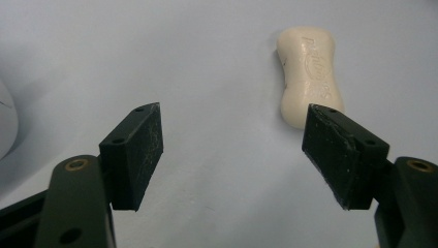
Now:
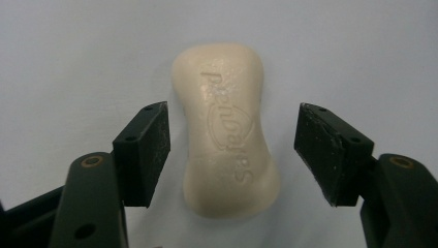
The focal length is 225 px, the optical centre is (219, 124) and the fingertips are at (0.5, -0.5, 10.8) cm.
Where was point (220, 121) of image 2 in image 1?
[312, 63]
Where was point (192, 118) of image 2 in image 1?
[294, 61]
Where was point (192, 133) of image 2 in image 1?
[294, 70]
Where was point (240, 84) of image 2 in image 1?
[324, 46]
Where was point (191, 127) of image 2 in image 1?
[293, 66]
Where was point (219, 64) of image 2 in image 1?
[312, 34]
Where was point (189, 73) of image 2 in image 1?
[294, 37]
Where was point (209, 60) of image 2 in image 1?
[306, 31]
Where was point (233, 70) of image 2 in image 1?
[321, 38]
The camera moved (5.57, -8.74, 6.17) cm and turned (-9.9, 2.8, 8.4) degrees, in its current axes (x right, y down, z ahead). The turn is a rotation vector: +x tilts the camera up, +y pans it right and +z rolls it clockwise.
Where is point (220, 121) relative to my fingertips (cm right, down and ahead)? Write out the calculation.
In image 1: (312, 63)
Lens distortion: small
Corrected for the turn = (312, 63) rotated by (9.9, -2.8, -8.4) degrees = (292, 7)
Parallax in y = 7 - 121 = -114 px
Pixels from centre = 7 - 124 = -117 px
Depth = (focal length * move down - pixels from centre * move ahead) / parallax = (225 * (-8.74) - (-117) * 6.17) / (-114) = (-1966.5 - (-721.89)) / (-114) = -1244.61 / (-114) = 10.9 cm
Right of the camera = (x - centre x) * depth / focal length = (220 - 219) * 10.9 / 225 = 0.0 cm
Down from the camera = (y - centre y) * depth / focal length = (121 - 124) * 10.9 / 225 = -0.1 cm
From the fingertips = (right, down, depth) - fingertips = (0.0, -0.1, 10.9) - (0.5, -0.5, 10.8) = (-0.5, 0.4, 0.1) cm
If I closed now, would that point be between the fingertips? yes
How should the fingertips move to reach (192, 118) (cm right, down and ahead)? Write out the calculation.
In image 1: (294, 61)
Lens distortion: small
Corrected for the turn = (294, 61) rotated by (9.9, -2.8, -8.4) degrees = (273, 7)
Parallax in y = 7 - 118 = -111 px
Pixels from centre = 7 - 124 = -117 px
Depth = (focal length * move down - pixels from centre * move ahead) / parallax = (225 * (-8.74) - (-117) * 6.17) / (-111) = (-1966.5 - (-721.89)) / (-111) = -1244.61 / (-111) = 11.2 cm
Right of the camera = (x - centre x) * depth / focal length = (192 - 219) * 11.2 / 225 = -1.3 cm
Down from the camera = (y - centre y) * depth / focal length = (118 - 124) * 11.2 / 225 = -0.3 cm
From the fingertips = (right, down, depth) - fingertips = (-1.3, -0.3, 11.2) - (0.5, -0.5, 10.8) = (-1.8, 0.2, 0.4) cm
If I closed now, would that point be between the fingertips? yes
